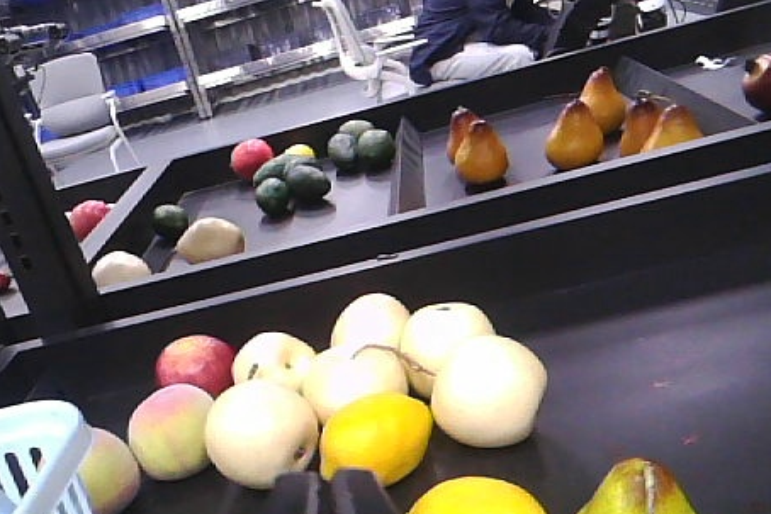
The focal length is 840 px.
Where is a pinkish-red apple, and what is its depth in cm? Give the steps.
Location: (165, 430)
Endpoints: (165, 479), (173, 383)
Size in pixels = sqrt((173 - 165)**2 + (479 - 383)**2) = 96 px
Actual size ~ 8.2 cm
Distance = focal length * actual size / size in pixels = 840 * 8.2 / 96 = 71.7 cm
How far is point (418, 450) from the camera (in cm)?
60.0
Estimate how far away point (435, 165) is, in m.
1.354
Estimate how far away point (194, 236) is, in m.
1.105
